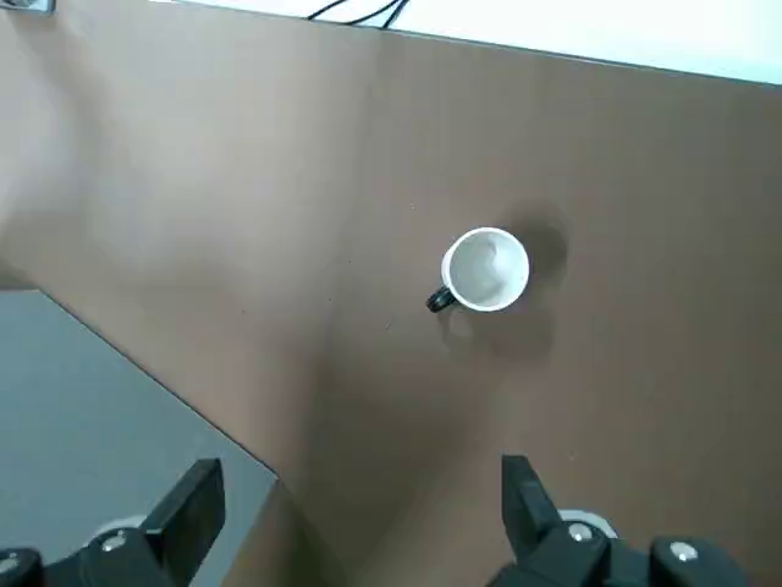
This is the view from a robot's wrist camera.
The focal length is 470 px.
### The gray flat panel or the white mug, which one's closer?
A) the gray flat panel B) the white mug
A) the gray flat panel

